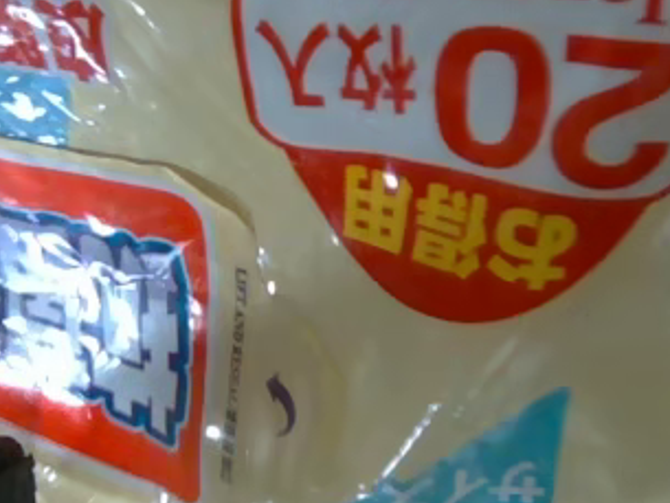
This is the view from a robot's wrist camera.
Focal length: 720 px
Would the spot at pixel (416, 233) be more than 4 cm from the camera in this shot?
Yep.
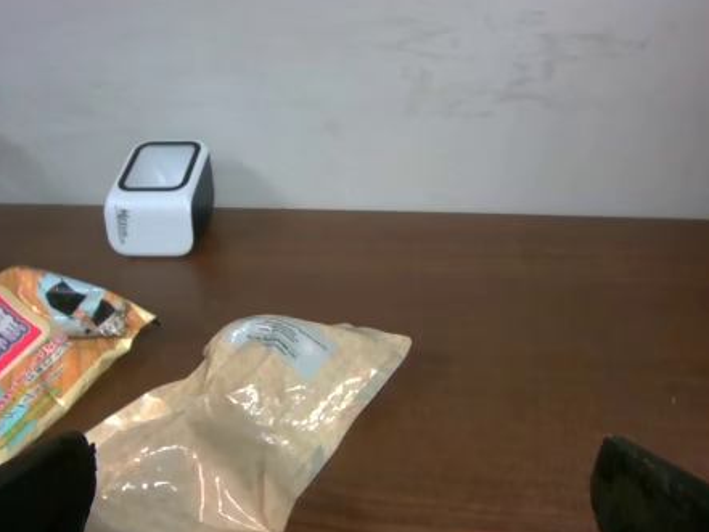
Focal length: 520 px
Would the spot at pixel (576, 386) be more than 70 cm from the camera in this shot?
Nope.
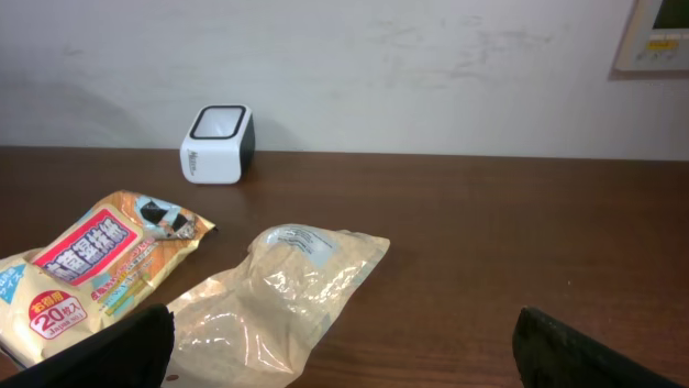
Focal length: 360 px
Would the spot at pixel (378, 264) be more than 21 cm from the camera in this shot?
Yep.
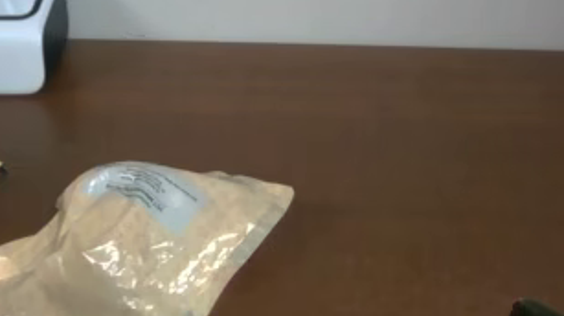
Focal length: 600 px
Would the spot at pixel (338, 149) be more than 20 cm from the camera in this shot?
Yep.
